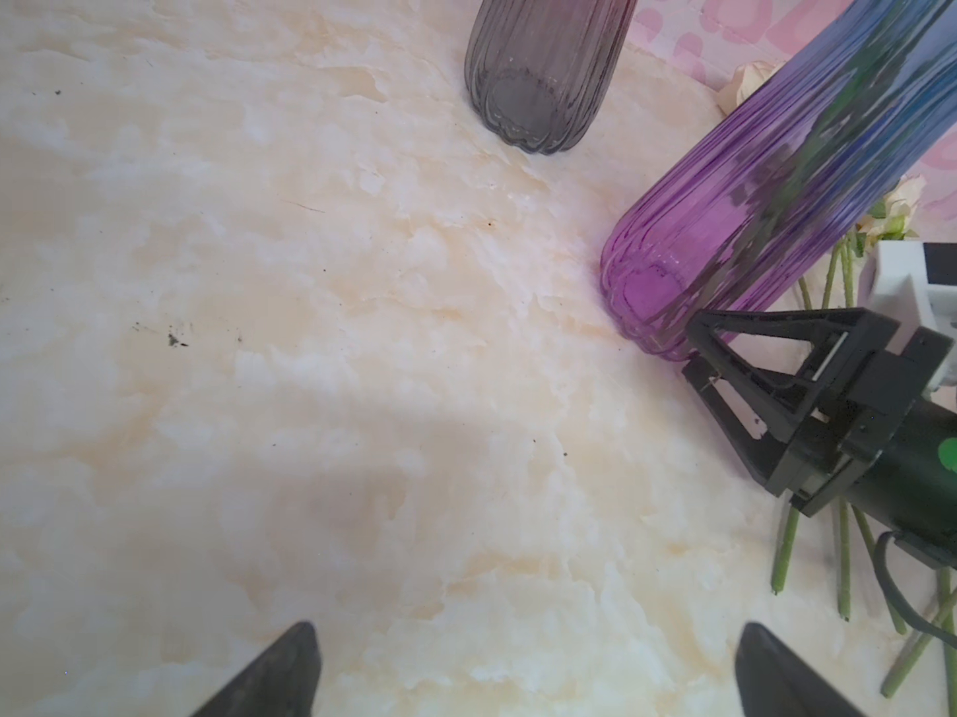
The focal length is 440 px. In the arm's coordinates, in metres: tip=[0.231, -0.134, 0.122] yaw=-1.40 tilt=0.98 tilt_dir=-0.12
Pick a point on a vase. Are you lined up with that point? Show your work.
Vase: at (542, 53)
Spot straight below the gripper: (413, 642)
Gap right in the picture ~ 0.039 m
Gap up in the picture ~ 0.316 m
Picture right, in the arm's axes = (cos(yaw), sin(yaw)) = (cos(-1.40), sin(-1.40)) = (0.170, -0.985)
Picture up, in the arm's axes = (-sin(yaw), cos(yaw)) = (0.985, 0.170)
Move = gap right * picture right + gap up * picture up = 0.039 * (0.170, -0.985) + 0.316 * (0.985, 0.170) = (0.318, 0.015) m
New position = tip + move = (0.231, -0.134) + (0.318, 0.015) = (0.549, -0.119) m
Length of the move = sqrt(0.318**2 + 0.015**2) = 0.318 m
Lined up (within 0.02 m)? 0.318 >= 0.02, so no
